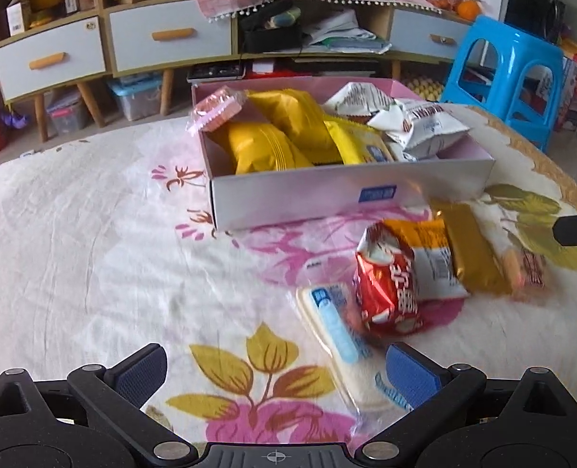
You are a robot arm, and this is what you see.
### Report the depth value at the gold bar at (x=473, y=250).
24.0 cm from the camera.

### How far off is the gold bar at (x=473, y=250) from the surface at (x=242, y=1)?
I'd say 100.1 cm.

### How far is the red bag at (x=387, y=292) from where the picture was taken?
Estimated at 18.5 cm.

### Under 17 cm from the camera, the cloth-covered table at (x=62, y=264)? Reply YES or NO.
NO

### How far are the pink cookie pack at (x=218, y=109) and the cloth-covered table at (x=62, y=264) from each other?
My estimate is 17.0 cm.

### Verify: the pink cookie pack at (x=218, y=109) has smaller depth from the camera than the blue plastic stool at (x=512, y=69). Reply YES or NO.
YES

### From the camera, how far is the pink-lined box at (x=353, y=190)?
Depth: 26.1 cm.

